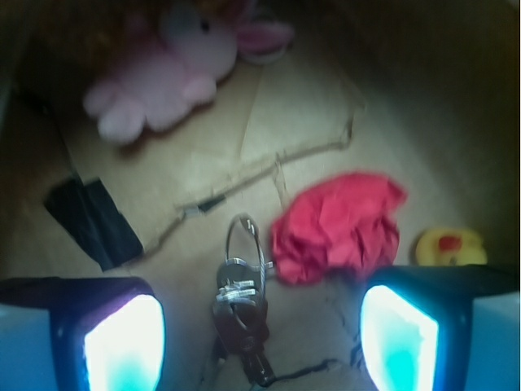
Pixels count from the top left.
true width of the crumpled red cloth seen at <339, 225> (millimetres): 36
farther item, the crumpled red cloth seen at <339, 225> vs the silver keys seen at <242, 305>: silver keys
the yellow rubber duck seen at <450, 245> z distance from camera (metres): 0.111
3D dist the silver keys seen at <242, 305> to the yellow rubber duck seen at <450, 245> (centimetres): 9.8
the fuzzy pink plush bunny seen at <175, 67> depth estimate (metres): 0.116
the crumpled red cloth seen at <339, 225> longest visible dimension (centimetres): 5.4
